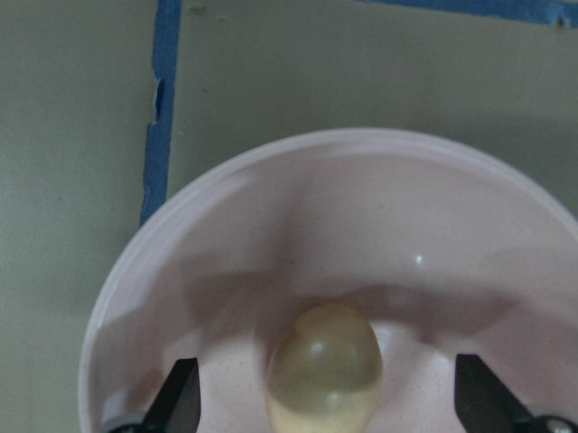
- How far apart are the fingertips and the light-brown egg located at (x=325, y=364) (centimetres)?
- It measures 1.5 cm.
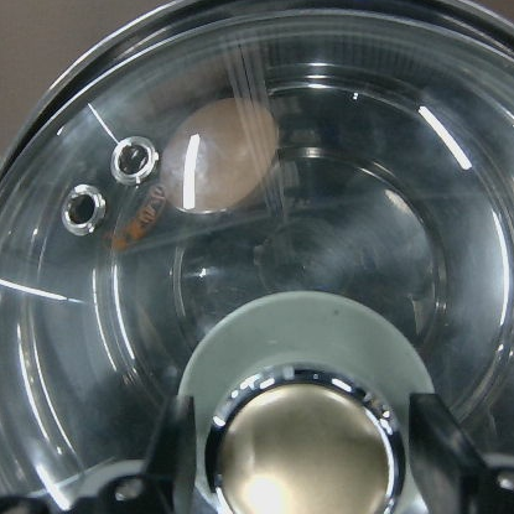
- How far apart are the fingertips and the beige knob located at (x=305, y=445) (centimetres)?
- It measures 2.5 cm.
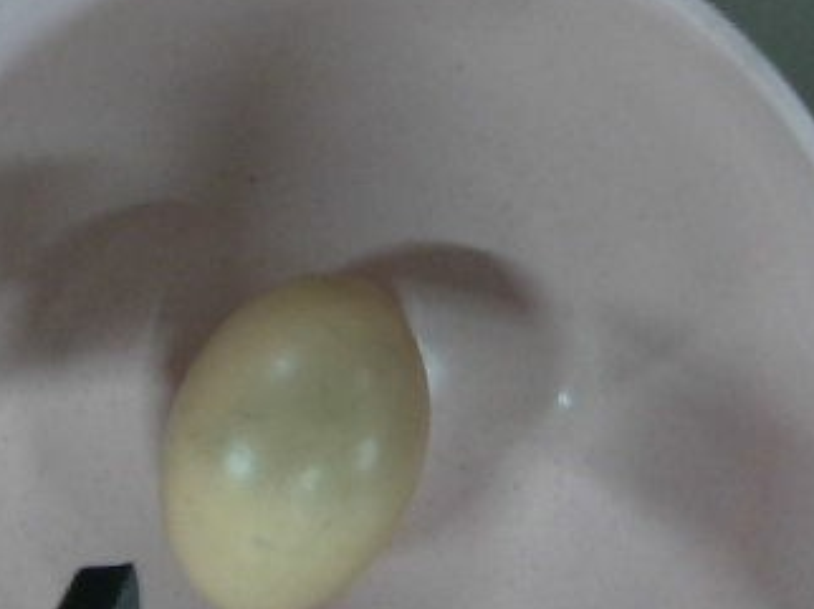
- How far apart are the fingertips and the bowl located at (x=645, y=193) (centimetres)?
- It measures 7.0 cm.
